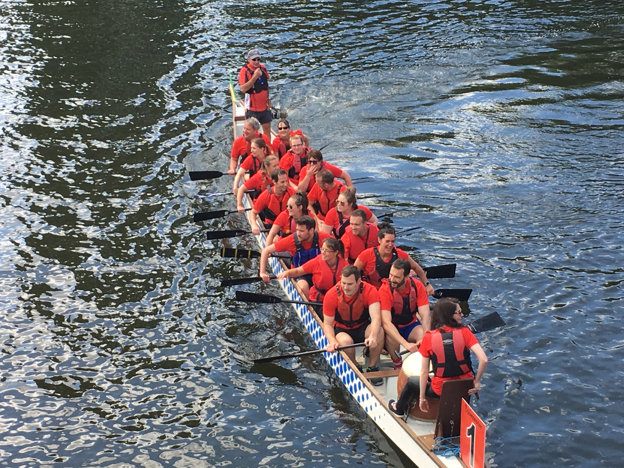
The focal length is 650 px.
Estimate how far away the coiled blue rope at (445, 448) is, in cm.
811.7
